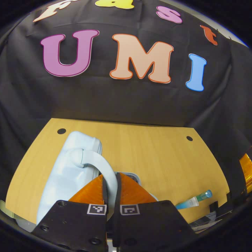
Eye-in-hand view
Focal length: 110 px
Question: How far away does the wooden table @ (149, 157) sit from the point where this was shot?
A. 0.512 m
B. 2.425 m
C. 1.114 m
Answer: A

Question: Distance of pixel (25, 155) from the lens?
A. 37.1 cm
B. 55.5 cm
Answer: A

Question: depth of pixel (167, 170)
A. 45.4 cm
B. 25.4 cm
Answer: A

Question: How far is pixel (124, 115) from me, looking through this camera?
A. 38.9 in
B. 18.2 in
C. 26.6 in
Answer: C

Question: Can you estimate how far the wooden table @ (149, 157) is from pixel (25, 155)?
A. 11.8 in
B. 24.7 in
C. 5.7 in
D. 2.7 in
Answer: B

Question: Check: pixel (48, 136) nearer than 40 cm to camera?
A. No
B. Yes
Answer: A

